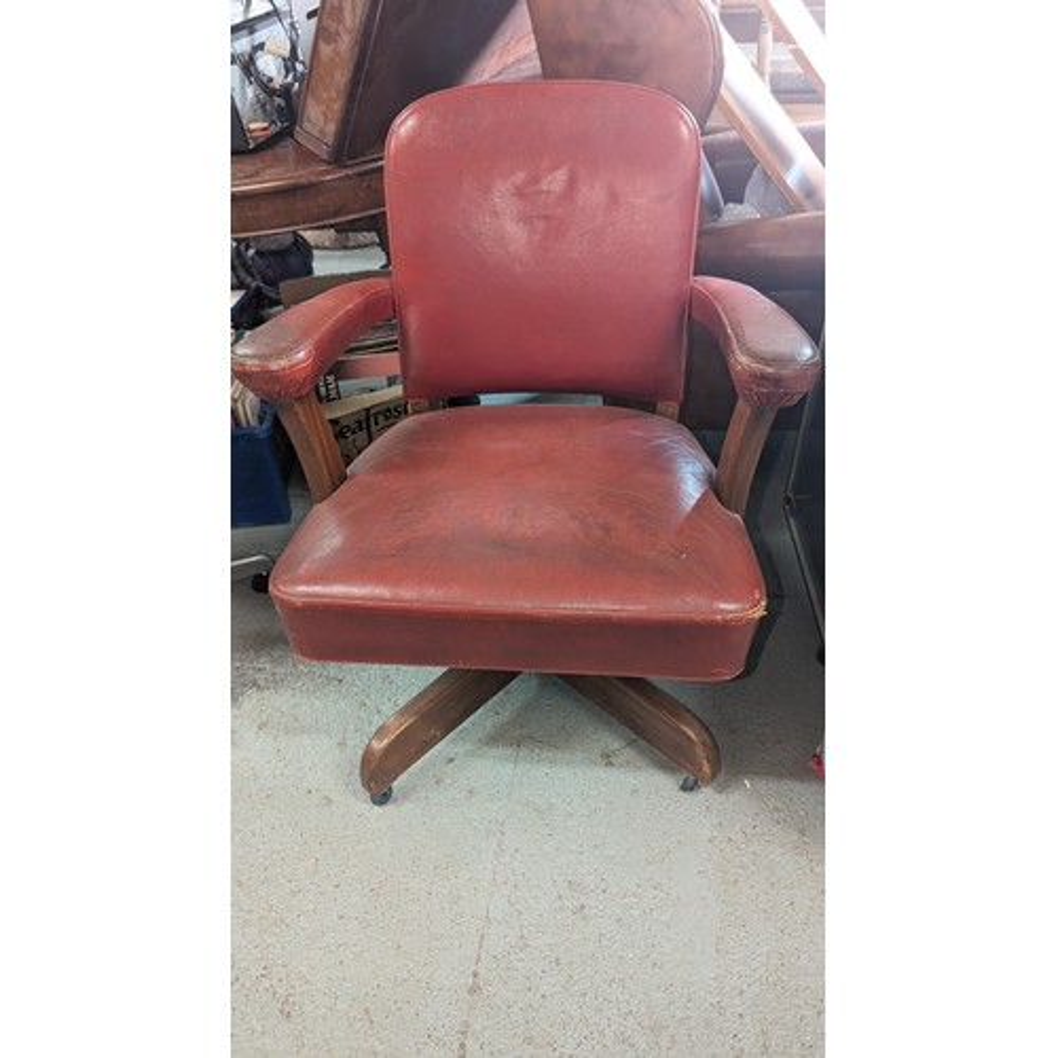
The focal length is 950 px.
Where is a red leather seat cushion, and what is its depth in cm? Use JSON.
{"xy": [525, 549], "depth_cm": 99.5}
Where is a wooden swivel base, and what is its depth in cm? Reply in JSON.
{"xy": [483, 686], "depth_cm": 129.9}
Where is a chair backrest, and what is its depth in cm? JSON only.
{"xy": [542, 238], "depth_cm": 121.0}
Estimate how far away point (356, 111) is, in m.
1.549
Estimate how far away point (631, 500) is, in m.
1.056
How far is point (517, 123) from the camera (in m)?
1.182
